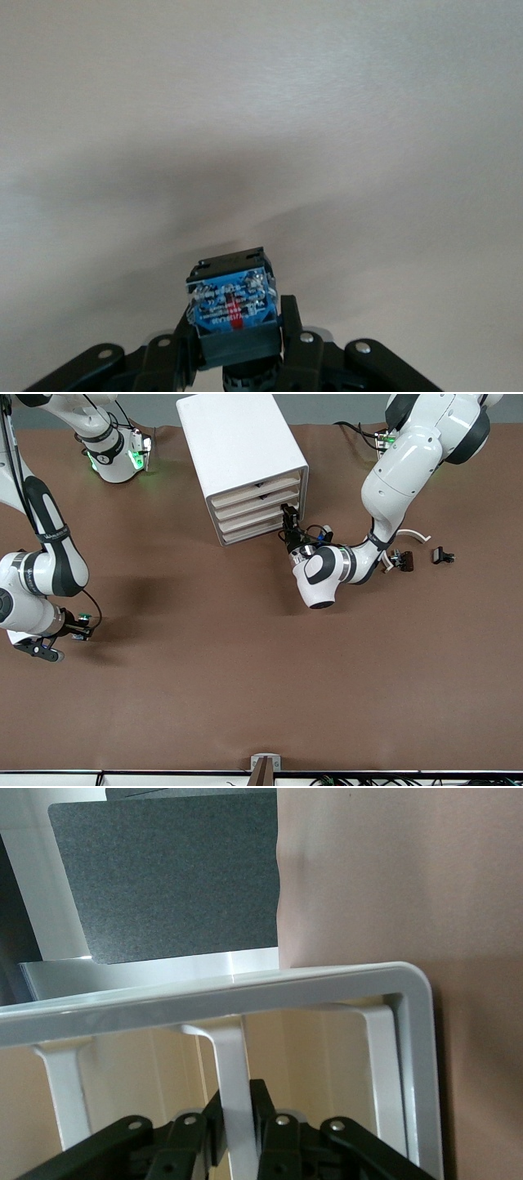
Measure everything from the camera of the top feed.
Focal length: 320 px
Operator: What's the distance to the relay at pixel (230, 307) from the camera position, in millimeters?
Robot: Its depth is about 132 mm.
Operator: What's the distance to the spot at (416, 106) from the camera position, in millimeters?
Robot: Its depth is about 179 mm.
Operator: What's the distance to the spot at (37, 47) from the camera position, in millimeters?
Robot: Its depth is about 163 mm.
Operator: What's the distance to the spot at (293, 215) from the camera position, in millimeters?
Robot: Its depth is about 189 mm.
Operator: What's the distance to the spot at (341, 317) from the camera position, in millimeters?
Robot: Its depth is about 206 mm.
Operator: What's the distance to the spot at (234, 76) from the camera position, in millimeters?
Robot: Its depth is about 171 mm.
